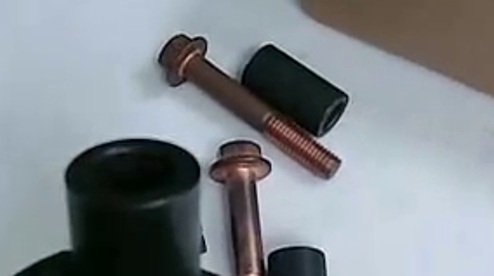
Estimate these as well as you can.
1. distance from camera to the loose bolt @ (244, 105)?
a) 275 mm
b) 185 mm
a) 275 mm
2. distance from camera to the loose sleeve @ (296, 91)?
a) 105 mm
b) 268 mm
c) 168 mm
b) 268 mm
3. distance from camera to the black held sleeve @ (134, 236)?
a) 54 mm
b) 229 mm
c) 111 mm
c) 111 mm
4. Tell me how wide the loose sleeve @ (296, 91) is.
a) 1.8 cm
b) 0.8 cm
a) 1.8 cm
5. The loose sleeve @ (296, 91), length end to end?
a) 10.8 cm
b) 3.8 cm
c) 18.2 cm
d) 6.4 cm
b) 3.8 cm
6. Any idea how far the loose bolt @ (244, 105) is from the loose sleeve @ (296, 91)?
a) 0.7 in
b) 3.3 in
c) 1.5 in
a) 0.7 in
